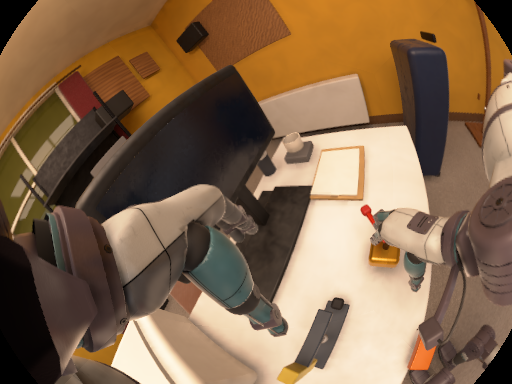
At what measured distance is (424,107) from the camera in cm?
62.1

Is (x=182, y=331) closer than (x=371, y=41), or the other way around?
(x=182, y=331)

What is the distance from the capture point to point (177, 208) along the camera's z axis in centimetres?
9.1

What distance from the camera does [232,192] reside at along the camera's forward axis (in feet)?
1.621

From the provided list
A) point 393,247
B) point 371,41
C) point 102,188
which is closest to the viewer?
point 102,188

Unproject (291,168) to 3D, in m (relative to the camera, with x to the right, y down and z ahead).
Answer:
(0.164, -0.109, 0.794)

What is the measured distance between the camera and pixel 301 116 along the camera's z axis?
1943mm

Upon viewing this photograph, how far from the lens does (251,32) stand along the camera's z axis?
4.517ft

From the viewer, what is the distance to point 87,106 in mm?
1050

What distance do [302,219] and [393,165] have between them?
1.312ft

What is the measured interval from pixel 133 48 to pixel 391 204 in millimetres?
3071

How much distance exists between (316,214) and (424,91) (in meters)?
1.022

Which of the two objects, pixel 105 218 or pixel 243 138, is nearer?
pixel 105 218

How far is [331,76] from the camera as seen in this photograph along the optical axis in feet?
4.931

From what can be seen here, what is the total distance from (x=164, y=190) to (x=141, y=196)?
0.178 ft

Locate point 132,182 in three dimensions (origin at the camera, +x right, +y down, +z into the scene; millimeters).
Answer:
(-243, -19, 285)

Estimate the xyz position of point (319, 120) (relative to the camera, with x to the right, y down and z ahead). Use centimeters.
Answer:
(75.7, -85.3, 187.5)

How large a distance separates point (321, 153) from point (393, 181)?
34.4 centimetres

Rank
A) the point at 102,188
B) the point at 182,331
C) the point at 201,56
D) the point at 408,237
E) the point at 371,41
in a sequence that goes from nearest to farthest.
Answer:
the point at 408,237, the point at 102,188, the point at 182,331, the point at 371,41, the point at 201,56

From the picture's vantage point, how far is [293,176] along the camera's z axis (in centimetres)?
75.1

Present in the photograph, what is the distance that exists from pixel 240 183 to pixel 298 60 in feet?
5.918

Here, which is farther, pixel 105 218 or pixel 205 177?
pixel 205 177

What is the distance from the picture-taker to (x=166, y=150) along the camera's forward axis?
0.342 meters
